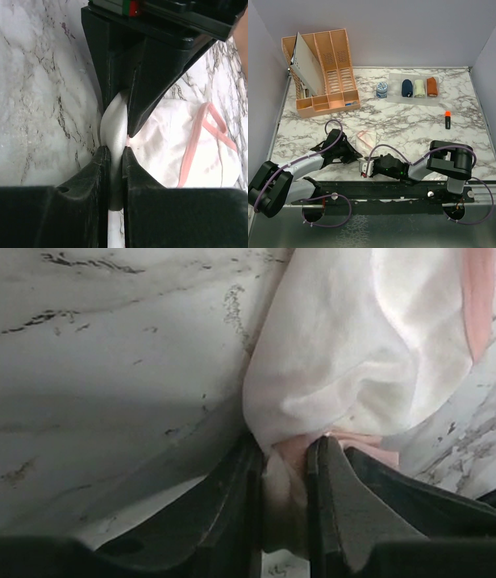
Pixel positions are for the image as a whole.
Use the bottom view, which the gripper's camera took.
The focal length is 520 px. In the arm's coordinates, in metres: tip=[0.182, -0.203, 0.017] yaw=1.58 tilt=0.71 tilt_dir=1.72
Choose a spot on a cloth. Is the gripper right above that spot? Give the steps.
Cloth: at (385, 258)
Spot straight below the gripper: (269, 429)
Gap right in the picture ≈ 0.036 m
Gap up in the picture ≈ 0.047 m
Picture right, in the arm's axes = (cos(yaw), sin(yaw)) = (cos(1.58), sin(1.58)) = (-0.009, 1.000)
Picture up, in the arm's axes = (-sin(yaw), cos(yaw)) = (-1.000, -0.009)
Move = gap right × picture right + gap up × picture up = 0.036 × (-0.009, 1.000) + 0.047 × (-1.000, -0.009) = (-0.047, 0.036) m
New position = tip + move = (0.182, -0.203) + (-0.047, 0.036) = (0.135, -0.167) m
Distance to move = √((-0.047)² + 0.036²) = 0.059 m
Lined up (within 0.02 m)? 0.059 ≥ 0.02, so no
